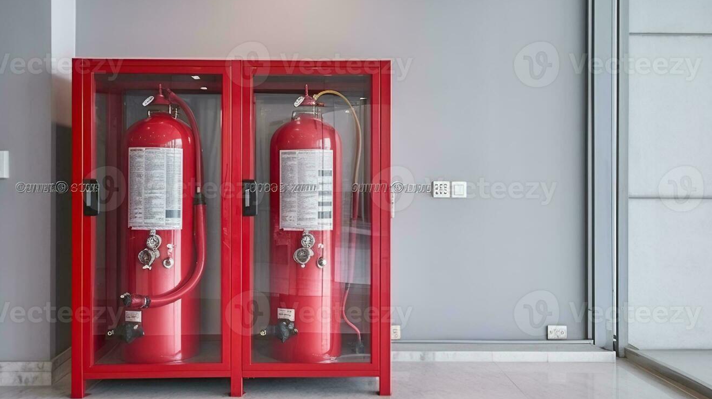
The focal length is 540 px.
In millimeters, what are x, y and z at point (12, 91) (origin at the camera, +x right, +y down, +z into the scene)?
(-1929, -608, 3050)

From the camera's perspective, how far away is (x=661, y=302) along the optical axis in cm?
348

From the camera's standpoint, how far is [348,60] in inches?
119

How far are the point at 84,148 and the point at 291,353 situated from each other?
1.52 metres

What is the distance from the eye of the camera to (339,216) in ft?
9.50

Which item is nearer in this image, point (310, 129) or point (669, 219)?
point (310, 129)

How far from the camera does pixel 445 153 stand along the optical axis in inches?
139

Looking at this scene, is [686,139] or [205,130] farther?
[686,139]

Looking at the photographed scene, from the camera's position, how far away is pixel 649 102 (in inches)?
138

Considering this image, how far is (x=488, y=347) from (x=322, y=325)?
1.20m

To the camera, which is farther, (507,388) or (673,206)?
(673,206)

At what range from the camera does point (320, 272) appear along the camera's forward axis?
2.89 m

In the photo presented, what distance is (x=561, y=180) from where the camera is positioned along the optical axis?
3553 millimetres

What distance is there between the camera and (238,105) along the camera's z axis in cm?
285

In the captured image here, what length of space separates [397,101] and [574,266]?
5.24 ft

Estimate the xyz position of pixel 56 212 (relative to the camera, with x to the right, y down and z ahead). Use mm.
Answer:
(-1705, 73, 3086)

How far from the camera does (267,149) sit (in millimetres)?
2887

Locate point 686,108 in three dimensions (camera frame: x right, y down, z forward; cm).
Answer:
(213, -59, 347)

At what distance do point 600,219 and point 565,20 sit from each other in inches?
52.6

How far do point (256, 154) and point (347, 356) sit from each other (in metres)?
1.19

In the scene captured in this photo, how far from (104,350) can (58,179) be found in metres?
1.02
